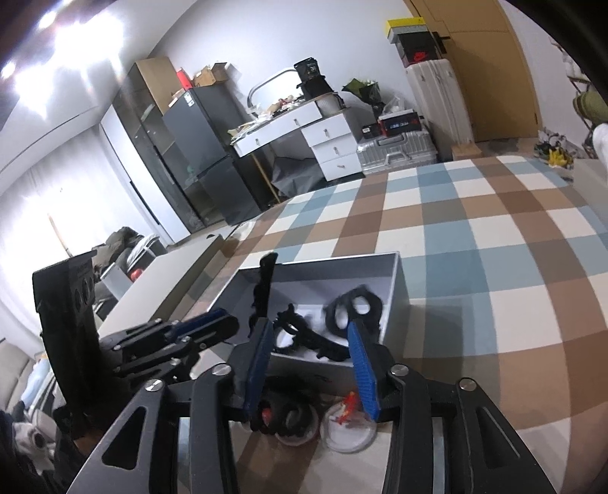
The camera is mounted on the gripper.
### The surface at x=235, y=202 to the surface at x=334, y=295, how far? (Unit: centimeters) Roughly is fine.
214 cm

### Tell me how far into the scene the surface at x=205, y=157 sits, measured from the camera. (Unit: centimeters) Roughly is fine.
185 cm

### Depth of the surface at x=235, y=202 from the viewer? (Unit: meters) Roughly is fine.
2.14 m

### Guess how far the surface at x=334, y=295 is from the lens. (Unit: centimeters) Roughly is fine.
23 cm

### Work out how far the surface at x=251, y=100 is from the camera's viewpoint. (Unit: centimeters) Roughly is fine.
174 cm

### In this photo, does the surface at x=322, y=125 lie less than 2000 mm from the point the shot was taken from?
yes

